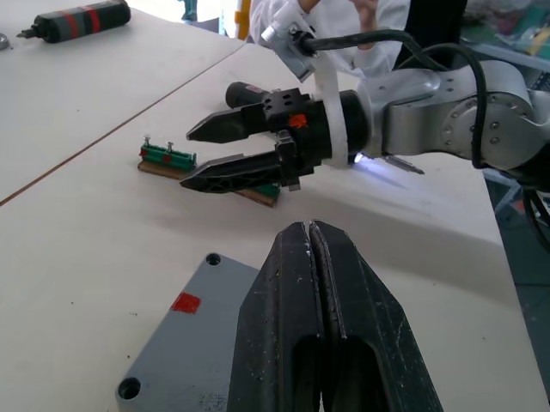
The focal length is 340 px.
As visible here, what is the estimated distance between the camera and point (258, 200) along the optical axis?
291mm

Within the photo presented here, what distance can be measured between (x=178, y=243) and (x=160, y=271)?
0.027 metres

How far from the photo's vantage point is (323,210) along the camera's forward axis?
0.303 m

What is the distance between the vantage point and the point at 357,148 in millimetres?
256

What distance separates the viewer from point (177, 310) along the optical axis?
149 mm

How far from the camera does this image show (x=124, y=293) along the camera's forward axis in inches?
8.18

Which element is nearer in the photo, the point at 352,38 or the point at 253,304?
the point at 253,304

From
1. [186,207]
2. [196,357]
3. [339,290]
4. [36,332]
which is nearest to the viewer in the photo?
[339,290]

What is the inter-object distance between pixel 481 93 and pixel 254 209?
182mm

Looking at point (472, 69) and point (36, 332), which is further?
point (472, 69)

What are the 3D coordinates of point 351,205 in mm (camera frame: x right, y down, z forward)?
(72, 1, 318)

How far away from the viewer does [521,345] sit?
240 mm

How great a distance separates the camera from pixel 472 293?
0.267m

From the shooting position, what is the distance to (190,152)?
1.073 ft

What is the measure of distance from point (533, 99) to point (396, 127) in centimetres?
9.2

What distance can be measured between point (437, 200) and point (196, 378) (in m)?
0.313

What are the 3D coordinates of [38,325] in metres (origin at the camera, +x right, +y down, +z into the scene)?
(-0.130, 0.067, 0.184)

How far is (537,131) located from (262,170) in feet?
0.611

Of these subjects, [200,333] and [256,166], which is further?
[256,166]

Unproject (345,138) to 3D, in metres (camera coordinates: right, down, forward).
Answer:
(0.050, -0.046, 0.238)

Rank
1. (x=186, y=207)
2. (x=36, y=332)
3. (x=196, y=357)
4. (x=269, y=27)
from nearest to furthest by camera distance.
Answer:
(x=196, y=357)
(x=36, y=332)
(x=269, y=27)
(x=186, y=207)

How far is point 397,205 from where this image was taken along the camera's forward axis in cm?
33.4

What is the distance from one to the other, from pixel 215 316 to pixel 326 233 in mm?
90
